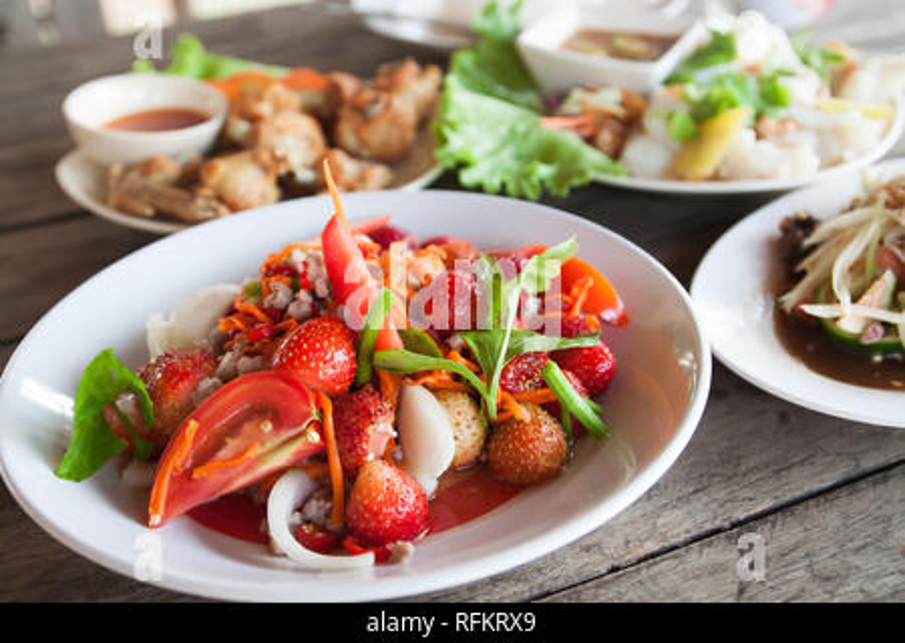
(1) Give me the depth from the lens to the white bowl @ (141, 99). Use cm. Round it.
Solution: 81 cm.
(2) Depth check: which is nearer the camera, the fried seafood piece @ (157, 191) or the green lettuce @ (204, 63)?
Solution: The fried seafood piece.
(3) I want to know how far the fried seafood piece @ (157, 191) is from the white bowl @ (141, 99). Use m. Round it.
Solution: 0.11 m.
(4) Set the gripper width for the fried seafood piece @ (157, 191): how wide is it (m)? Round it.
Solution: 0.03 m.
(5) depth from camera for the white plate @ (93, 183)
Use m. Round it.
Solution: 0.77 m.
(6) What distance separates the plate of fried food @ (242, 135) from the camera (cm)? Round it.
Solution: 78 cm.
